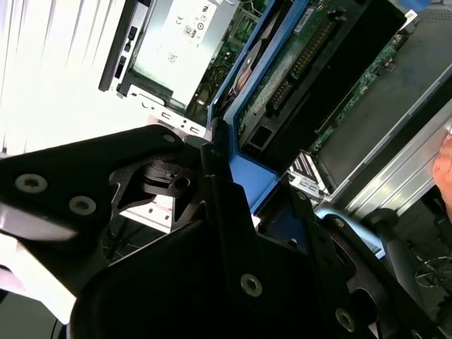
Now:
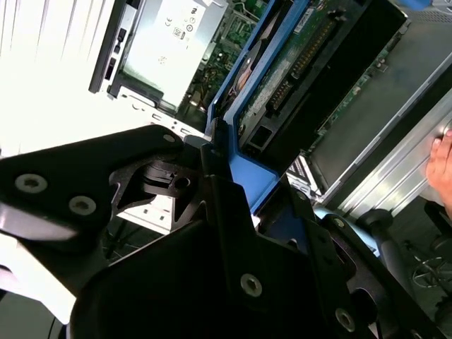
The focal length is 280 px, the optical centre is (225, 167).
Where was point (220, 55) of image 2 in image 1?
[228, 54]
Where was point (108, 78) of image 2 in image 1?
[118, 77]
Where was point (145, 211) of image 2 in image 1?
[150, 210]
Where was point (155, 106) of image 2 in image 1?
[165, 105]
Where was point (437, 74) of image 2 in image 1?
[448, 73]
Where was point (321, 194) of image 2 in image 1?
[329, 193]
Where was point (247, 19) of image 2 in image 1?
[255, 17]
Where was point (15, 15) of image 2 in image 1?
[23, 14]
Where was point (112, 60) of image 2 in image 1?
[122, 58]
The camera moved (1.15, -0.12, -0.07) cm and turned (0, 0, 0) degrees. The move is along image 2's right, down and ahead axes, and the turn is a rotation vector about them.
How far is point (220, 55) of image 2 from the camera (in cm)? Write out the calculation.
Match in image 1: (228, 54)
Lens distortion: small
Corrected for the turn = (228, 54) rotated by (0, 0, 0) degrees = (228, 54)
Disparity in x = 228 − 220 = 8 px, too small to triangulate
Depth by eye ≈ 43.3 cm
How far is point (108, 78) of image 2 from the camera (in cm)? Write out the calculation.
Match in image 1: (118, 77)
Lens distortion: small
Corrected for the turn = (118, 77) rotated by (0, 0, 0) degrees = (118, 77)
Disparity in x = 118 − 108 = 10 px
Pixels from centre = 118 − 225 = -107 px
Depth = (focal length × move right − pixels from centre × move ahead) ÷ disparity = (280 × 1.15 − (-107) × (-0.07)) ÷ 10 = (322 − 7.49) ÷ 10 = 314.51 ÷ 10 = 31.5 cm
